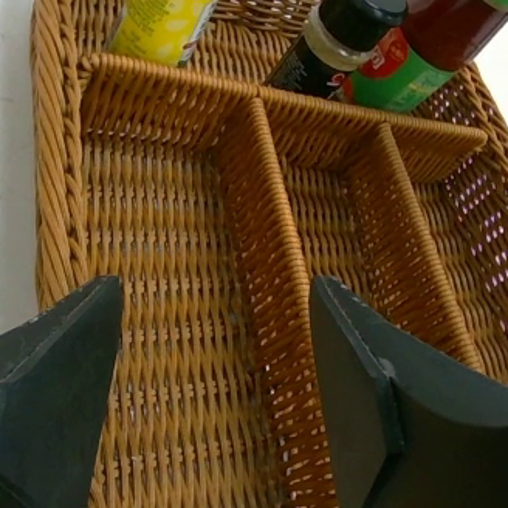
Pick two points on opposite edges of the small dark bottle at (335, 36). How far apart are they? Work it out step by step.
Physical size ≈ 3.7 cm
Edge pixels: (308, 17), (366, 58)
Size in the image = √((366 - 308)² + (58 - 17)²) = 71 px
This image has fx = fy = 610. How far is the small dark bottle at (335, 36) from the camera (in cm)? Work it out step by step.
Depth = focal length · physical size / size in the image = 610 · 3.7 / 71 = 31.8 cm
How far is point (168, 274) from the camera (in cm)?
29.3
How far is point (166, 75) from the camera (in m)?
0.283
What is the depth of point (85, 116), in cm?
29.7
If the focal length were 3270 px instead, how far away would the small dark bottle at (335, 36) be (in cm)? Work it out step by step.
Depth = focal length · physical size / size in the image = 3270 · 3.7 / 71 = 170.4 cm
